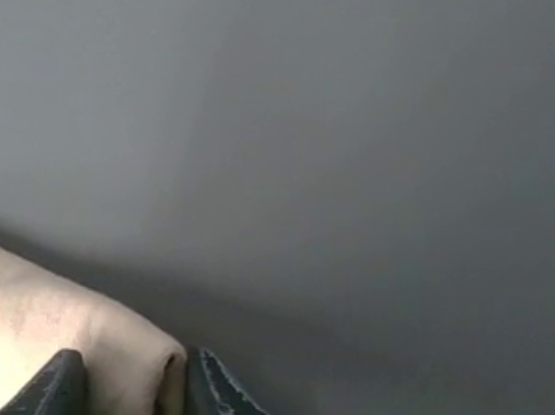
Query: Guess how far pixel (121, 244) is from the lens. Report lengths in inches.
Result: approximately 6.6 inches
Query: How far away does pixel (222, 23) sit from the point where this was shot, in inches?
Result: approximately 6.2 inches
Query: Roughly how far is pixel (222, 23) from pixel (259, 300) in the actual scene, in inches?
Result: approximately 2.3 inches
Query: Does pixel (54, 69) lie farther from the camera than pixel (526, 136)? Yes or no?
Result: yes
